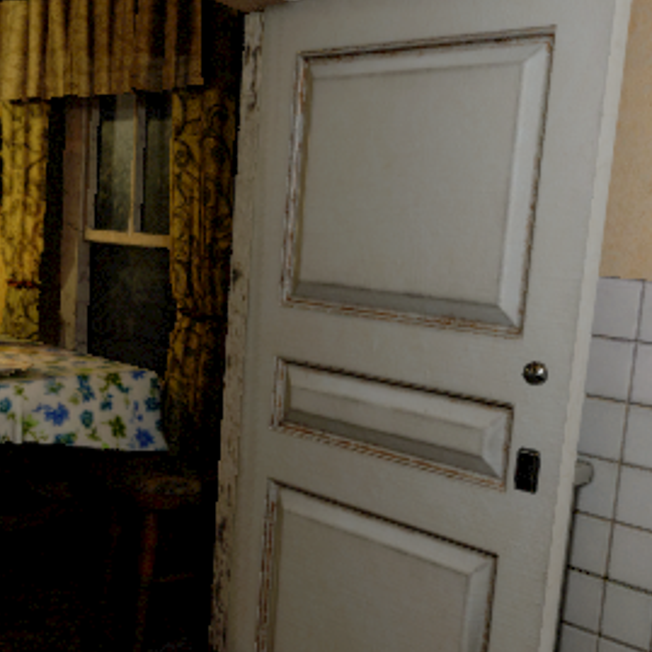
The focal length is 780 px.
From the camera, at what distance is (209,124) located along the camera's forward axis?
3326 mm

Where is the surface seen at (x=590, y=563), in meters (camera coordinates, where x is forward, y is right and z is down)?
(2.26, 0.82, 0.75)

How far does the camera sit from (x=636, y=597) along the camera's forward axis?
2.14m

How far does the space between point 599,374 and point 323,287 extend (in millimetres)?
864

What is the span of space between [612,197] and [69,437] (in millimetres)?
2235

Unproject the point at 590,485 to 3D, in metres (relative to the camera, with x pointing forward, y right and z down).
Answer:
(2.27, 0.82, 0.50)

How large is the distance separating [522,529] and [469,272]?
2.05 feet

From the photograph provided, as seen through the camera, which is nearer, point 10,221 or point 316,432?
point 316,432

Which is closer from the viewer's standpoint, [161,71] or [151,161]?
[161,71]

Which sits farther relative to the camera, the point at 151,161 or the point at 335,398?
the point at 151,161

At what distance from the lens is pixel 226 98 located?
3.30m

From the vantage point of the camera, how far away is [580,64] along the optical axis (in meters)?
1.65

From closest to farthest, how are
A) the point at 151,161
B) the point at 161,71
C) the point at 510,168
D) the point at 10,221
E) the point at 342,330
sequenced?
the point at 510,168 → the point at 342,330 → the point at 161,71 → the point at 151,161 → the point at 10,221

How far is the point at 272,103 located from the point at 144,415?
168cm

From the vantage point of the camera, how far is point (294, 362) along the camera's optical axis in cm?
231

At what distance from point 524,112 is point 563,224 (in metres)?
0.28

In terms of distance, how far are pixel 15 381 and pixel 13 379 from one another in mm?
46

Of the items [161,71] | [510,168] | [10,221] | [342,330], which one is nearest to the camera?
[510,168]

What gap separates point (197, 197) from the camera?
3458mm

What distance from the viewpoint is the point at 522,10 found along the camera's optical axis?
176 cm

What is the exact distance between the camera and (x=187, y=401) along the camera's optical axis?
3499mm

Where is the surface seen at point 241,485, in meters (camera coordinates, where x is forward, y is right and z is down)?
(2.46, -0.24, 0.50)

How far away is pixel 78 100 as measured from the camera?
4.38 m
